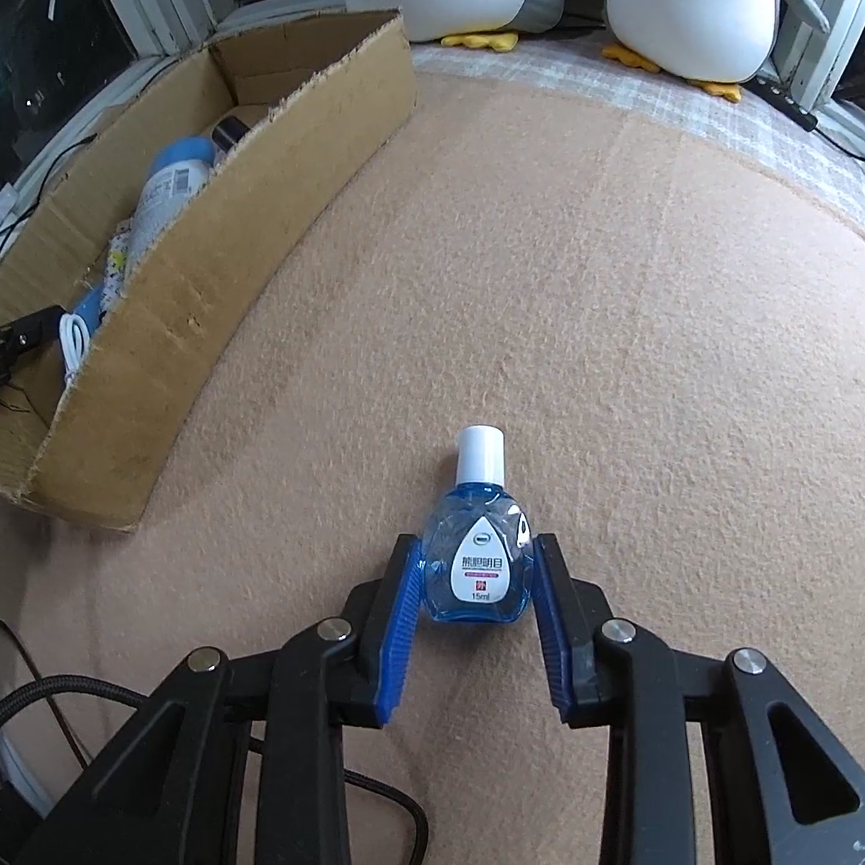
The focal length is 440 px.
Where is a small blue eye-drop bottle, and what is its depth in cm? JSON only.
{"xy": [474, 538], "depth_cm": 10.9}
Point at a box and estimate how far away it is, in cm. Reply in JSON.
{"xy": [328, 89], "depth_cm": 12.2}
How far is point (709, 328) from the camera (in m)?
0.149
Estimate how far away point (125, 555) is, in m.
0.133
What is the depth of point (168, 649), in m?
0.122
